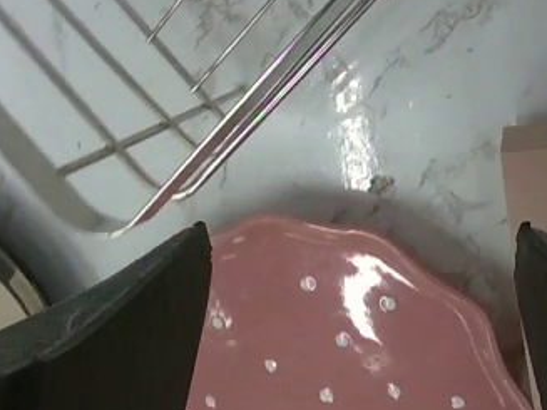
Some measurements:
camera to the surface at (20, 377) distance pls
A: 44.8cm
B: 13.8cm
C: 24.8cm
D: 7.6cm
D
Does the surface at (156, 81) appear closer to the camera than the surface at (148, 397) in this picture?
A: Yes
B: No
B
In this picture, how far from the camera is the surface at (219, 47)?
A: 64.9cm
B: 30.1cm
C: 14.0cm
B
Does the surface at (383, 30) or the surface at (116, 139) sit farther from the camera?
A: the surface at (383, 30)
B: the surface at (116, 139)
B
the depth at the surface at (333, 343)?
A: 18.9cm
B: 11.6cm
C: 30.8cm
C
